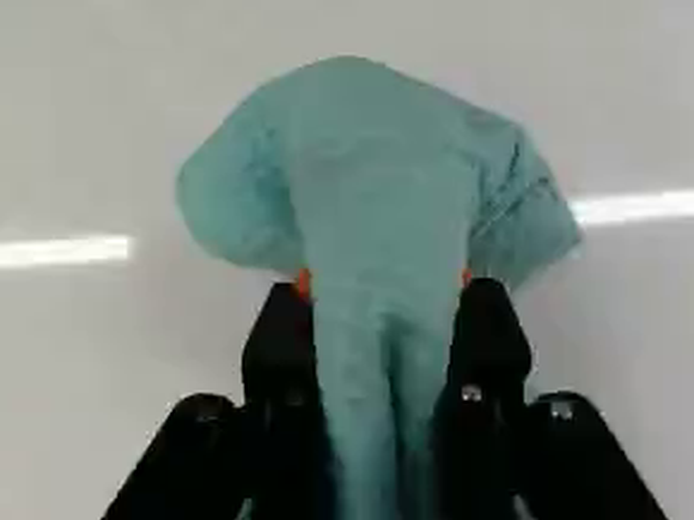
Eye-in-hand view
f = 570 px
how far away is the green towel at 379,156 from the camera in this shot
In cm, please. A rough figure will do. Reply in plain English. The green towel at 379,156 sits about 14 cm away.
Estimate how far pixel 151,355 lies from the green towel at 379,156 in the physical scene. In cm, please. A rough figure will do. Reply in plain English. About 15 cm, straight-line.
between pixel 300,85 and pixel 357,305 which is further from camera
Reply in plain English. Pixel 300,85.
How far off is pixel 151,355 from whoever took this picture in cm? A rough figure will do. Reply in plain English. The camera is 25 cm from pixel 151,355.
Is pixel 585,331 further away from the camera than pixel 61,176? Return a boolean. false
